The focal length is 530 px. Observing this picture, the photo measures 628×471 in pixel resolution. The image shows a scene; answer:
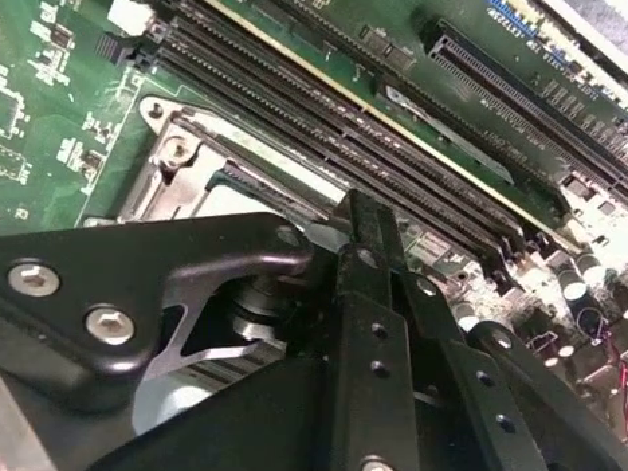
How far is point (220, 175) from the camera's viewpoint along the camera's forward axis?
18.2 cm

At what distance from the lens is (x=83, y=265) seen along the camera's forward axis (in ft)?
0.255

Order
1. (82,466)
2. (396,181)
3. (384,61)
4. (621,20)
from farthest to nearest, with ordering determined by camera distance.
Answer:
(396,181), (384,61), (621,20), (82,466)

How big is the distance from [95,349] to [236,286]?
42 mm

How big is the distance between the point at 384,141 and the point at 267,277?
0.281ft

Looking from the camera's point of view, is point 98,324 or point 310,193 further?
point 310,193

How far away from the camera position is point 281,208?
18.9 centimetres

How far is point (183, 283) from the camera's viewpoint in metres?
0.088

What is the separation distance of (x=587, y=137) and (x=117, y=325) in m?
0.152

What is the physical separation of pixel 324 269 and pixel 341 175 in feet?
0.222

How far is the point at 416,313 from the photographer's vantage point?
4.36 inches

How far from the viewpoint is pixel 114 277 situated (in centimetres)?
7.9

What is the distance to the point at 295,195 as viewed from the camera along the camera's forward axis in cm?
18.7

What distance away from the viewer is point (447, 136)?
15.1 cm

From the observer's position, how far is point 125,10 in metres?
0.139

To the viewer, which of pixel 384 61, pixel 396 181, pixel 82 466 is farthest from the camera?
pixel 396 181

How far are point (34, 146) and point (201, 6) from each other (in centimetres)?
8.1

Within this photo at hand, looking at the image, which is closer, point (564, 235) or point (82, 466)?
point (82, 466)

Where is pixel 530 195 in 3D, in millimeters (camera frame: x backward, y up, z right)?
(-167, 13, 69)

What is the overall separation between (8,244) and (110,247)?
14 mm

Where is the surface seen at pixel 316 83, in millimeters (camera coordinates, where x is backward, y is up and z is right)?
(-161, 46, 1)

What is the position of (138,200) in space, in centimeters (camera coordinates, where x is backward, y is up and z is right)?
(-18.7, 1.2, -6.1)

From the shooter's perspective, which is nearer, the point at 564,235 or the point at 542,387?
the point at 542,387
